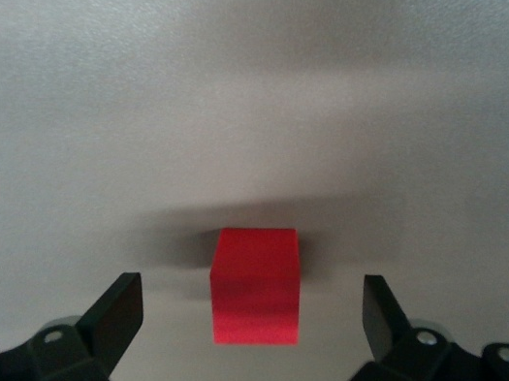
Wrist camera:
1. How far apart are the fingertips and the red cube? Answer in inches.
1.3 in
